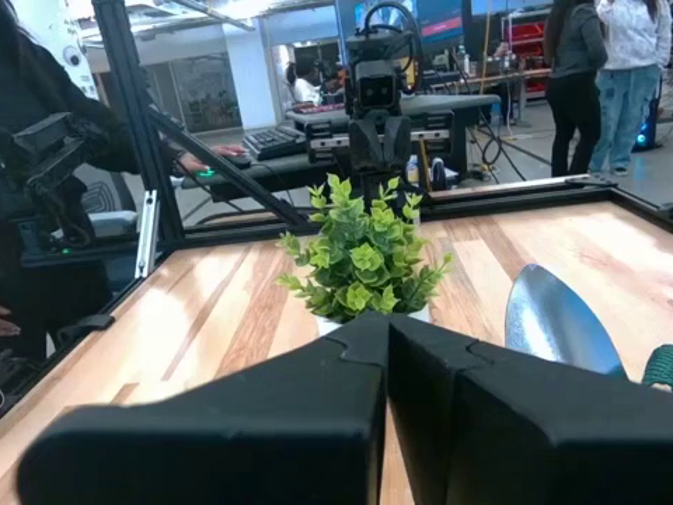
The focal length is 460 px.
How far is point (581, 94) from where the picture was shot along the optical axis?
307.9 centimetres

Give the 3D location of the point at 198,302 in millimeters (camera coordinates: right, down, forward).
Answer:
(-175, 63, 582)

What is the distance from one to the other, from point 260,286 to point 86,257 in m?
0.37

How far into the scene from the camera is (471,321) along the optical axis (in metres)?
0.45

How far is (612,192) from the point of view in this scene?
0.71 metres

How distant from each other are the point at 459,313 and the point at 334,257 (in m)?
0.21

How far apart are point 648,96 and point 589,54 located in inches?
34.81

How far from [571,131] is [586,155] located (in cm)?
21.5

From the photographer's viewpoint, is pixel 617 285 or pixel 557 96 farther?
pixel 557 96

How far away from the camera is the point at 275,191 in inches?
41.99

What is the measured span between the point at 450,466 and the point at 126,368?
459 mm

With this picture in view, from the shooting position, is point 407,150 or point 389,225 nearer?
point 389,225

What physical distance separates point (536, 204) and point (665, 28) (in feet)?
11.76

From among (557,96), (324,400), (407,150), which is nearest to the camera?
(324,400)

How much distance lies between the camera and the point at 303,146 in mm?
1161

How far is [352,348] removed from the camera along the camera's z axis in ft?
0.23

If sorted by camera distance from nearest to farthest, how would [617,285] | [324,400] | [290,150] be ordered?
[324,400] < [617,285] < [290,150]

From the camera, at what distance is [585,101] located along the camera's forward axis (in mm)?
3100

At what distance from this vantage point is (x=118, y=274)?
81.8 centimetres

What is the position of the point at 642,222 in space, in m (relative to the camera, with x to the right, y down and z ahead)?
(0.424, -0.042, 0.621)

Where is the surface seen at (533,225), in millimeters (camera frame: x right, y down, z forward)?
(291, -40, 669)

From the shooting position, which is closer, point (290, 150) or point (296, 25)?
point (290, 150)

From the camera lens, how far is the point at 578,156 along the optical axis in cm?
333.4
